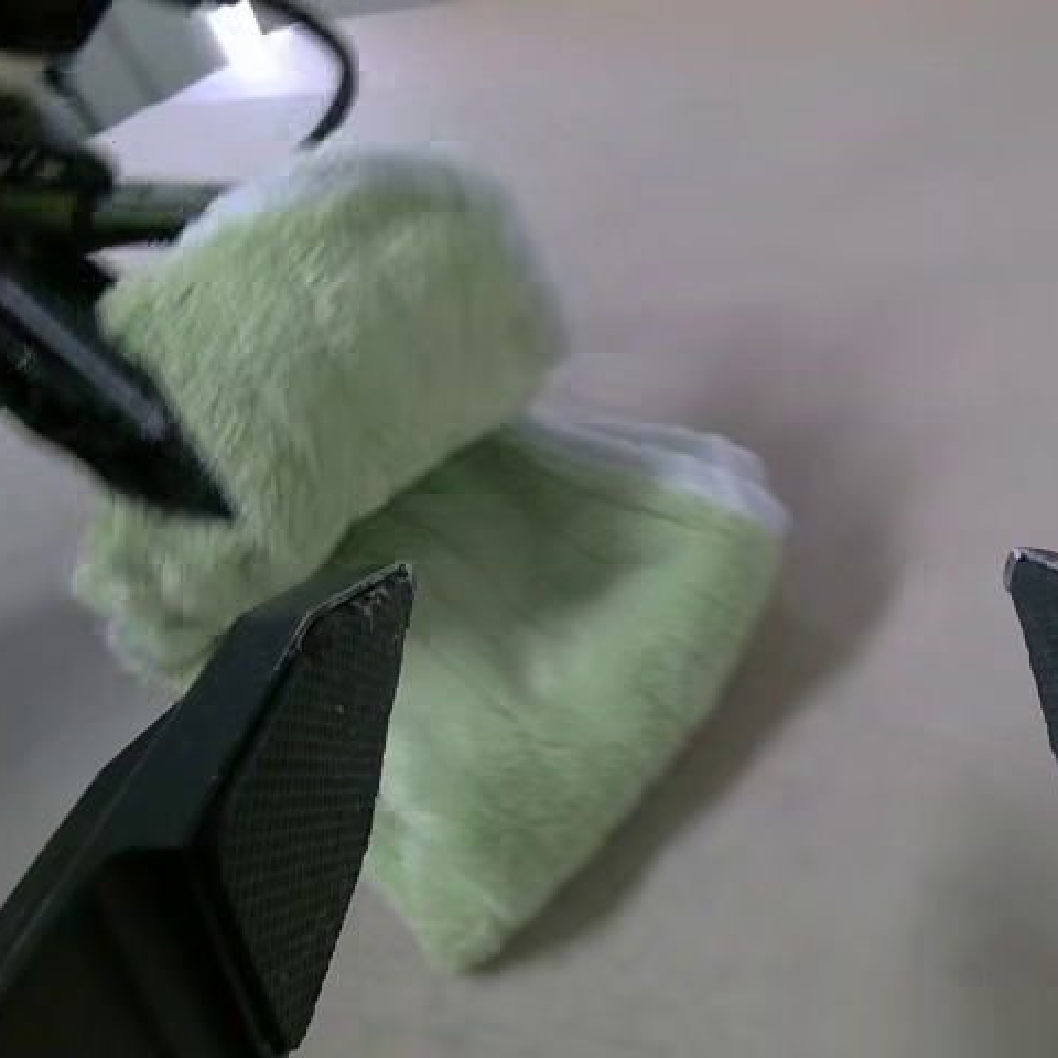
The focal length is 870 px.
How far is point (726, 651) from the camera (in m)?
0.171
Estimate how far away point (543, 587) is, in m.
0.187
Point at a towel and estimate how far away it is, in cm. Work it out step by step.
Location: (349, 336)
Edges: (153, 266), (661, 771)
Span in pixels = √((661 − 153)² + (771 − 266)²) = 716 px
Real span ≈ 12.2 cm
Depth = focal length × real span ÷ span in pixels = 870 × 12.2 ÷ 716 = 14.8 cm
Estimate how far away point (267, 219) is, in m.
0.134
